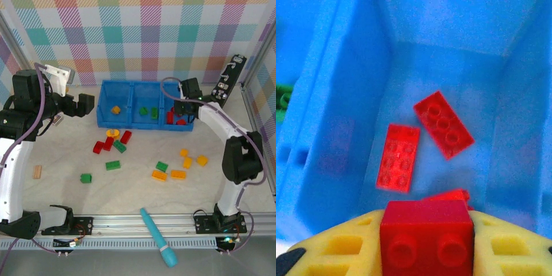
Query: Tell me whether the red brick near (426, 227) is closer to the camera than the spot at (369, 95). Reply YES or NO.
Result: YES
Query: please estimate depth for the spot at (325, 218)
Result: I'd estimate 163 mm.
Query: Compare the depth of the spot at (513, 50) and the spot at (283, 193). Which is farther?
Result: The spot at (513, 50) is deeper.
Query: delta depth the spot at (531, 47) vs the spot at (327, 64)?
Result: by 29 mm
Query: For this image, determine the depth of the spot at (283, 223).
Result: 139 mm.
